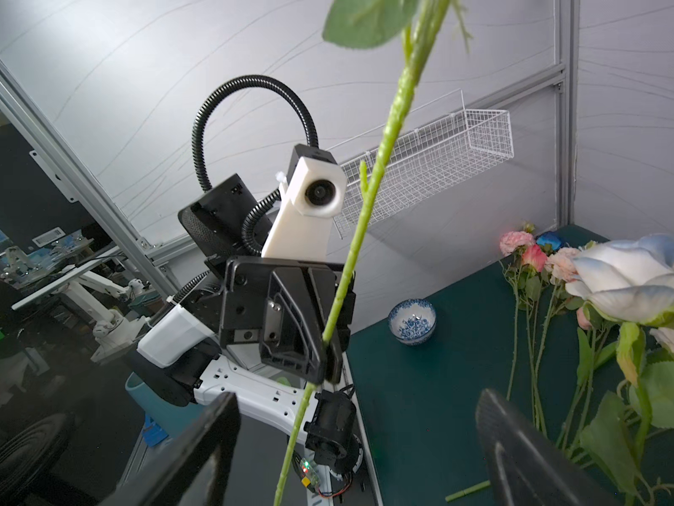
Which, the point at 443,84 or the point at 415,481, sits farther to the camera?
the point at 443,84

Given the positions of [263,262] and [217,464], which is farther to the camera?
[263,262]

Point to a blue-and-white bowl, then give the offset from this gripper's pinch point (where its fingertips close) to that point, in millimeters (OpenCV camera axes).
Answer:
(413, 321), offset (191, 113, 623)

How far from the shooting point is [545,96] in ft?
2.147

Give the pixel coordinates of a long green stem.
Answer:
(360,228)

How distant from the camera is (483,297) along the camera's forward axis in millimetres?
722

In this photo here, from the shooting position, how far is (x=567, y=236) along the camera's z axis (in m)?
0.782

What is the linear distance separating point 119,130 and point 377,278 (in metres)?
0.637

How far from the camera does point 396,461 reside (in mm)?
507

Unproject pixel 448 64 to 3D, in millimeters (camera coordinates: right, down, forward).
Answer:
(245, -385, 601)

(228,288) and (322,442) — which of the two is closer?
(228,288)

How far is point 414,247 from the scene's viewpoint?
760 millimetres

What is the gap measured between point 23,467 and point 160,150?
111.3 cm

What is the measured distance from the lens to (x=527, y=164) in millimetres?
718

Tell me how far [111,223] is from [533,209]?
103.8 cm

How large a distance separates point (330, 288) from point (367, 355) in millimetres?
562

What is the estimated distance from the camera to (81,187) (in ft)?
1.869

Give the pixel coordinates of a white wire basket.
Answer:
[425,157]

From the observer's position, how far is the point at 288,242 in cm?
21.5

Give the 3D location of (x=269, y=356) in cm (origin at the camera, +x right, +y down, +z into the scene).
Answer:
(-4.5, 6.6, 19.9)
